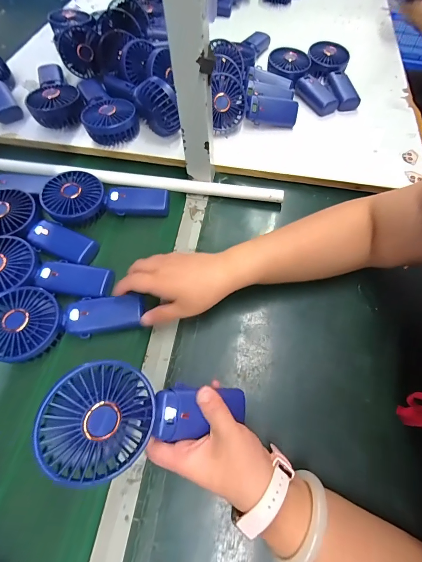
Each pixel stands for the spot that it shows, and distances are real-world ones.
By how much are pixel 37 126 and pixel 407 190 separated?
0.582 metres

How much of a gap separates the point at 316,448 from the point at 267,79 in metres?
0.577

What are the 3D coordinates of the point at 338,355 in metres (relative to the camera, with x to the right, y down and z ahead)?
(0.164, 0.094, 0.381)

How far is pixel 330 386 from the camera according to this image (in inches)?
14.40

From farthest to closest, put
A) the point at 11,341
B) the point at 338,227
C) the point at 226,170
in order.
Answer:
the point at 226,170
the point at 11,341
the point at 338,227

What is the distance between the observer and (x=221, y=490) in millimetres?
276

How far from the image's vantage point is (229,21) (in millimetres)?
713

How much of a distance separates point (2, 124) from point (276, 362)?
59.5cm

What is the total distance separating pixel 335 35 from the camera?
0.730m

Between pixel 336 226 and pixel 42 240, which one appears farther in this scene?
pixel 42 240

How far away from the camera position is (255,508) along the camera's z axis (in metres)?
0.270

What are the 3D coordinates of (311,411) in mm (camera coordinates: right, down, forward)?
(118, 150, 358)

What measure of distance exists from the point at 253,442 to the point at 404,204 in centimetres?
29.0

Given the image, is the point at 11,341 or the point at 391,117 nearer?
the point at 11,341

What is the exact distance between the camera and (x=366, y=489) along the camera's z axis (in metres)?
0.313

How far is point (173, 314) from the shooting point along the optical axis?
0.364m

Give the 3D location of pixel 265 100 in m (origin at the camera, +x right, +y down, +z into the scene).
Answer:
(0.096, -0.314, 0.494)

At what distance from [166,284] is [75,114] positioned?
1.207 feet

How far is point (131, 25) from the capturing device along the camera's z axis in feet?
1.937

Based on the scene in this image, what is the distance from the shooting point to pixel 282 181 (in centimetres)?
50.1

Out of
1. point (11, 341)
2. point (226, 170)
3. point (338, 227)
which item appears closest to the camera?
point (338, 227)

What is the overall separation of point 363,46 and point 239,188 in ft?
1.887

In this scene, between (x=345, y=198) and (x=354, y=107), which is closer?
(x=345, y=198)
